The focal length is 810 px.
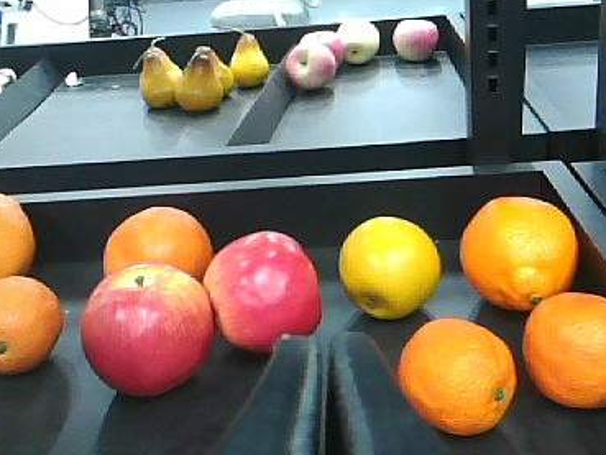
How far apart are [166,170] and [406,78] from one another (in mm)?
607

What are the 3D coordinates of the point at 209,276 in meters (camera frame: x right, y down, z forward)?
(-0.072, 0.039, 0.638)

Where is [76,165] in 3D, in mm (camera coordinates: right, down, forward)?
(-254, -70, 928)

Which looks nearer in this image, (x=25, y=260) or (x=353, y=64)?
(x=25, y=260)

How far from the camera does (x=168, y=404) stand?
608 mm

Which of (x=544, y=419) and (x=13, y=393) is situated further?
(x=13, y=393)

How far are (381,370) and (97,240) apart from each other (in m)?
0.769

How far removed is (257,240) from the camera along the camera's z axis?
0.637m

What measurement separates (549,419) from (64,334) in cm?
40.5

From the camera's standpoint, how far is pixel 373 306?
2.187 feet

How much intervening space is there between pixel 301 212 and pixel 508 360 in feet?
1.088

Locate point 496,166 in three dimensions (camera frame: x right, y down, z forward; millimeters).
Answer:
(192, -59, 809)

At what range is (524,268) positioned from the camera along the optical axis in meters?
0.636

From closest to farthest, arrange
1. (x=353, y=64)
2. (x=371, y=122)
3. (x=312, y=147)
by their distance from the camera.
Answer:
1. (x=312, y=147)
2. (x=371, y=122)
3. (x=353, y=64)

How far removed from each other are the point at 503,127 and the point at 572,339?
325 millimetres

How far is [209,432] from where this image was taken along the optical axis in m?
0.576

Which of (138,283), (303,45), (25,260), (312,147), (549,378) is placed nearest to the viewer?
(549,378)

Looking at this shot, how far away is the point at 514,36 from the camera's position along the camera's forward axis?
0.771 m

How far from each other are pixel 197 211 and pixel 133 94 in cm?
70.7

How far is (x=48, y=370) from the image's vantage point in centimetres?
66.7

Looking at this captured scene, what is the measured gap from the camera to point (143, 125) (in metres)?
1.268

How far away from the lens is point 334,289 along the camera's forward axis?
74.4 centimetres

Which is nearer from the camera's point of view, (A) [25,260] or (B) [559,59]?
(A) [25,260]
